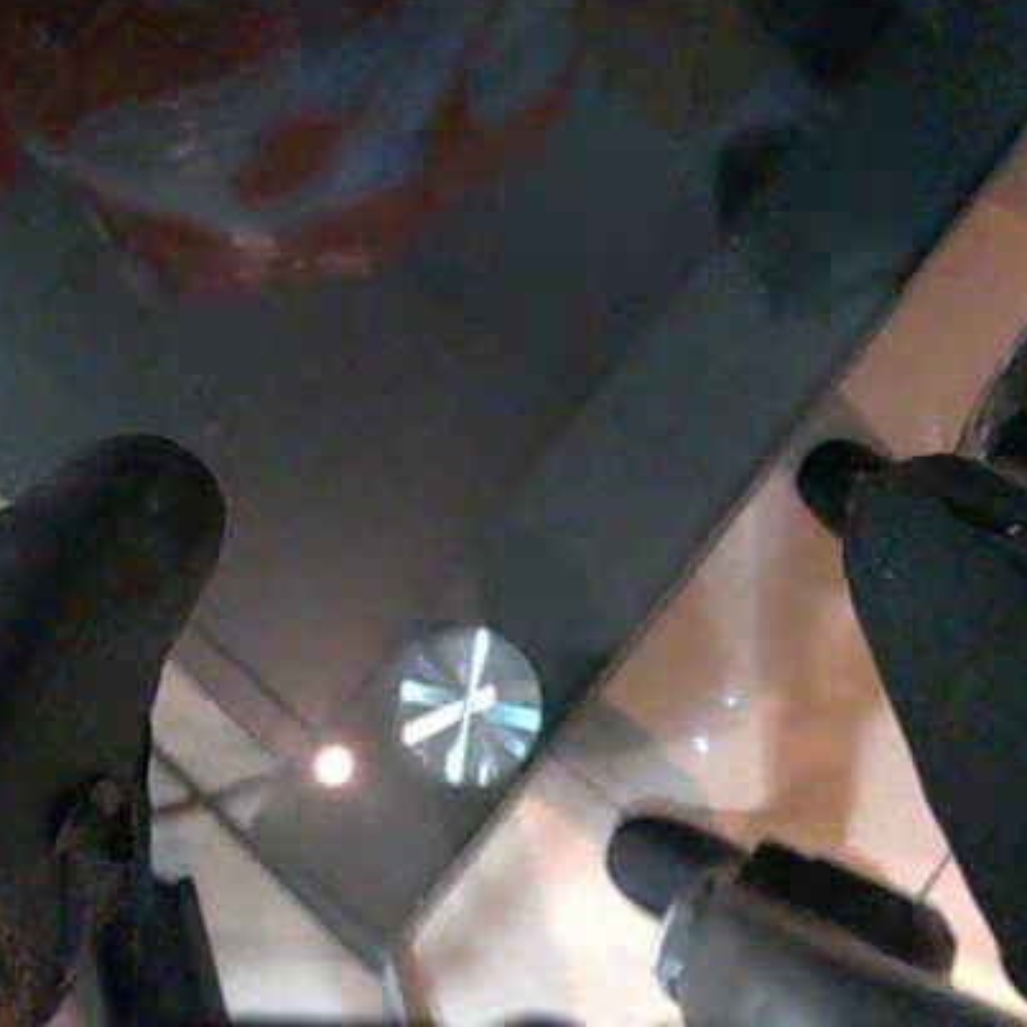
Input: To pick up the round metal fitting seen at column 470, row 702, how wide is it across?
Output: Roughly 3cm
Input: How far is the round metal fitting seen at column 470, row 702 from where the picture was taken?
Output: Roughly 21cm
